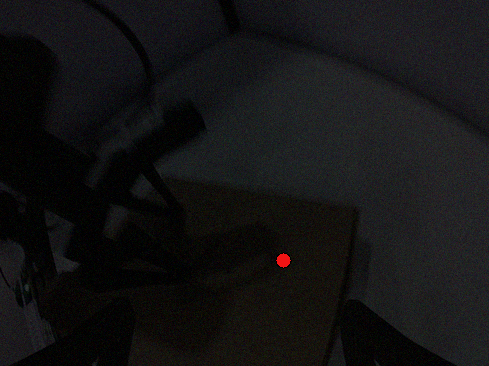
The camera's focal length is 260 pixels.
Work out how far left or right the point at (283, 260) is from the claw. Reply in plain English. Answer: It's 38 mm to the right.
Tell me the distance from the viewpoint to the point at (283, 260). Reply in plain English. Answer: It's about 218 mm away.
